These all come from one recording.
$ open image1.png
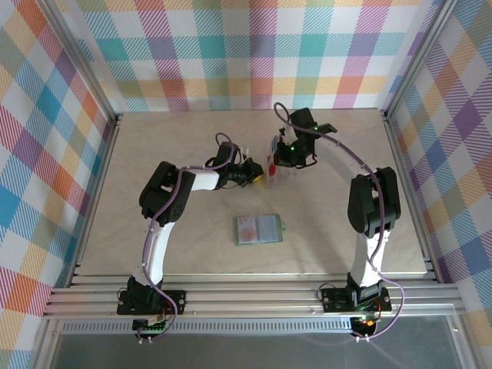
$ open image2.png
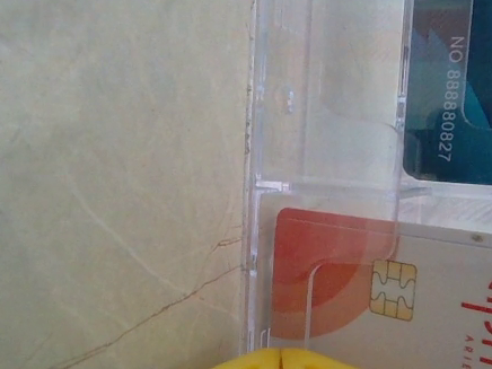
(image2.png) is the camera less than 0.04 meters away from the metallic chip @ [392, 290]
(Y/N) N
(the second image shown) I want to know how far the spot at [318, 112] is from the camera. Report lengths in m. 0.100
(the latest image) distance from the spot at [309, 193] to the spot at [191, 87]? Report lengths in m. 0.036
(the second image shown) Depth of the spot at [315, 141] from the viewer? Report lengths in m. 0.100
